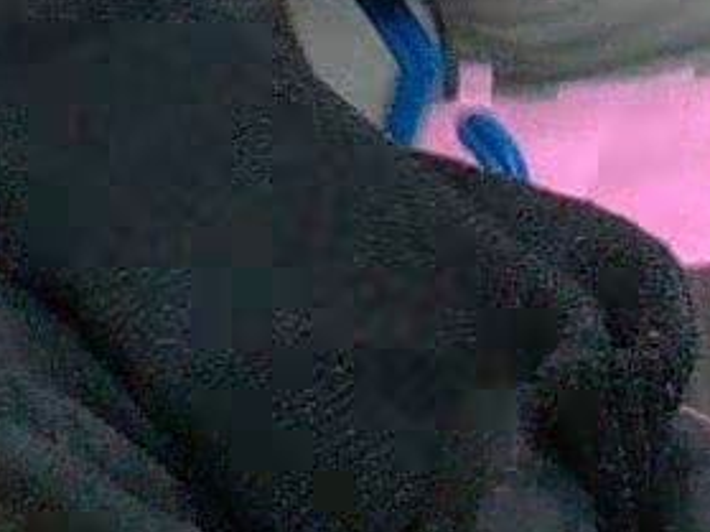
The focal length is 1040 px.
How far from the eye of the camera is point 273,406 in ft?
0.377

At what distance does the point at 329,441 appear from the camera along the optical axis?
10.9 centimetres

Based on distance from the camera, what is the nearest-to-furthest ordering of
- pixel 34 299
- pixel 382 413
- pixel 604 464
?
pixel 604 464
pixel 382 413
pixel 34 299

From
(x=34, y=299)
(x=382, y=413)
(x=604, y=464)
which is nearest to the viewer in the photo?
(x=604, y=464)

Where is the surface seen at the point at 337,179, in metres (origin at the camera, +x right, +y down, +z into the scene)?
(-0.002, -0.010, 0.131)

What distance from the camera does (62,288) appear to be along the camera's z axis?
0.142 metres

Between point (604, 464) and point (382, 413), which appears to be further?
point (382, 413)

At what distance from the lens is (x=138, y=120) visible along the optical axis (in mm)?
155

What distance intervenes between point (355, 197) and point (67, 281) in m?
0.041

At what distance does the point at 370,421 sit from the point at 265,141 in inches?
1.93

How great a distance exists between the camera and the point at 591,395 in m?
0.074

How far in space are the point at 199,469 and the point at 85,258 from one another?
39 mm

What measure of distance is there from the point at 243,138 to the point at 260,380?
0.040 meters

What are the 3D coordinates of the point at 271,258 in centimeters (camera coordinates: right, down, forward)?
(-1.0, -0.1, 12.8)

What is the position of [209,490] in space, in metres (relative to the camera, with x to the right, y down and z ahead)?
(-0.016, 0.025, 0.115)

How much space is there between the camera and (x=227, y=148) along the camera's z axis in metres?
0.144

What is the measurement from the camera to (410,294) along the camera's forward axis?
0.373ft

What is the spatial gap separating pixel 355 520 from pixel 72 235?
0.064 metres

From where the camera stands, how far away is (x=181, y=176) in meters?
0.144

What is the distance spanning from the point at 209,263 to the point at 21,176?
0.132ft

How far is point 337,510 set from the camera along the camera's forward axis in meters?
0.103

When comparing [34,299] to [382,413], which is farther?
[34,299]
